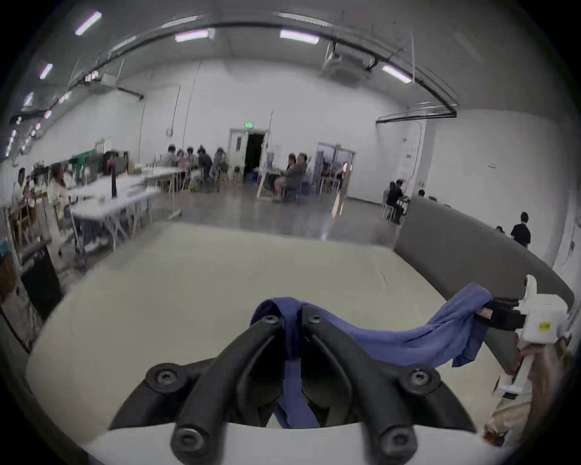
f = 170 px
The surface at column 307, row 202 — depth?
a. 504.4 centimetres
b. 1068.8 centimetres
a

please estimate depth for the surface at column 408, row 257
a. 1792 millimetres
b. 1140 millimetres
b

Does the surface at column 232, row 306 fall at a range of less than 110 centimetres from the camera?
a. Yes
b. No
a

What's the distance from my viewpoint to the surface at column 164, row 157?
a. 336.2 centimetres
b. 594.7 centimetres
a

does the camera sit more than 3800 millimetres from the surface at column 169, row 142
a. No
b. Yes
b

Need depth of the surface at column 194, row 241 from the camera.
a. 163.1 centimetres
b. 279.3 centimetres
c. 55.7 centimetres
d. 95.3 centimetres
d

